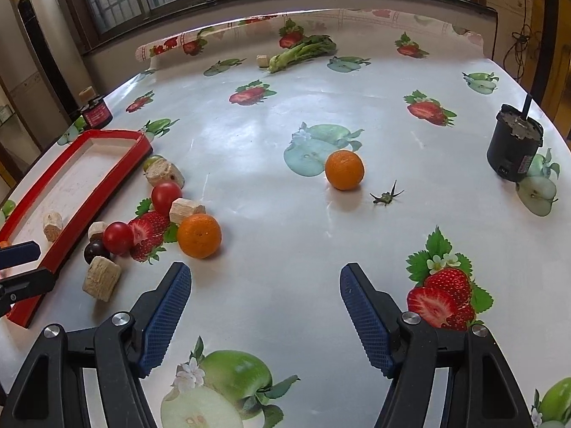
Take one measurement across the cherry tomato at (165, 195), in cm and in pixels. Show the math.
Physical size ≈ 3.2 cm
Edges: (155, 210), (174, 182)
Size in the image = √((174 - 155)² + (210 - 182)²) = 34 px
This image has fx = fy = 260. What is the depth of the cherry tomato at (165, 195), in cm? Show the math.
Depth = focal length × physical size / size in the image = 260 × 3.2 / 34 = 24.5 cm
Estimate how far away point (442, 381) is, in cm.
10.4
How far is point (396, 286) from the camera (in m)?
0.158
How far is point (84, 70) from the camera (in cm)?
152.0
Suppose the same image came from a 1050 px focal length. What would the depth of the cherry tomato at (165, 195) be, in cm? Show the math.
Depth = focal length × physical size / size in the image = 1050 × 3.2 / 34 = 98.8 cm
